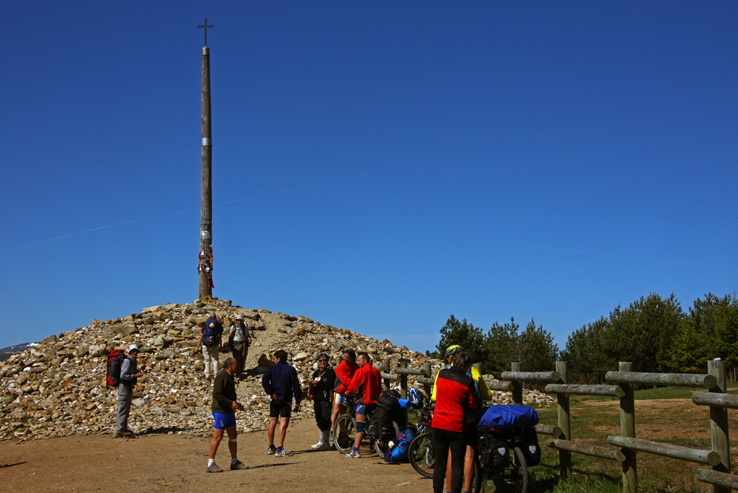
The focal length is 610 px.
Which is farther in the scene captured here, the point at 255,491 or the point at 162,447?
the point at 162,447

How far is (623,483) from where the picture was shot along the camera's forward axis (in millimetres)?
7535

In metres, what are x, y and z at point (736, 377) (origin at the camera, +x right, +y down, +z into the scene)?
(31.37, 11.18, 52.03)

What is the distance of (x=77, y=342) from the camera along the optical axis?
83.8 feet

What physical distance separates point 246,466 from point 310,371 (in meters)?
11.6

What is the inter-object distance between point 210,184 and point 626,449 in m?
27.4

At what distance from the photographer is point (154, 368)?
21688mm

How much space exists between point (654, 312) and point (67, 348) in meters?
59.3

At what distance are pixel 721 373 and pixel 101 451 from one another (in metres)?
12.2

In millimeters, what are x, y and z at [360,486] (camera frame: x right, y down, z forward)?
(-121, 3506, 8914)

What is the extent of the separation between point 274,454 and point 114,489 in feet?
11.5

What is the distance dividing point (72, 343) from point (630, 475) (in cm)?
2371

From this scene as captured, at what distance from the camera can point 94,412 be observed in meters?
18.2

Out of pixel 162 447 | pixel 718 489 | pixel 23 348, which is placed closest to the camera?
pixel 718 489

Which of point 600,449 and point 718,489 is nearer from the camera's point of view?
point 718,489

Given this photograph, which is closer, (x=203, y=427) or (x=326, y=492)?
(x=326, y=492)

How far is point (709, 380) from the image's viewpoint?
6285 millimetres

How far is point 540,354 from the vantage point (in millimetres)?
62875

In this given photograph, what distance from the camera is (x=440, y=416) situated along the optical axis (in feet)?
22.9

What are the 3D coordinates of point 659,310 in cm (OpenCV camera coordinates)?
(3203, 700, 6738)

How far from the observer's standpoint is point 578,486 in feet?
26.2

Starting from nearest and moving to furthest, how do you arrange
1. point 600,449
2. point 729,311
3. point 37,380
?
point 600,449
point 37,380
point 729,311

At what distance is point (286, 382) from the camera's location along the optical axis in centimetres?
1154
